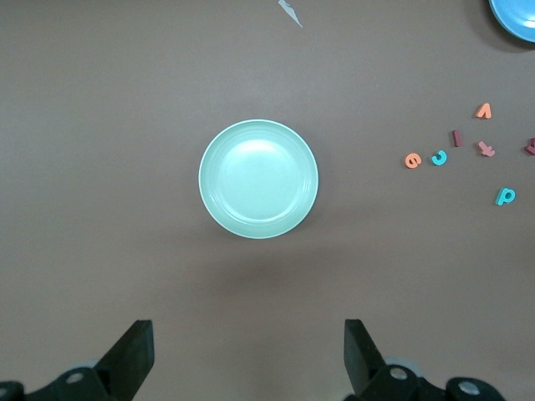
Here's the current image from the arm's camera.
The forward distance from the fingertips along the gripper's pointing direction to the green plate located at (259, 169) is 39.4 cm.
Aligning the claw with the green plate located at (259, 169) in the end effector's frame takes 0.8 cm to the left and 8.7 cm up.
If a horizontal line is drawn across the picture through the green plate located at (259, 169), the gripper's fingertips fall below it.
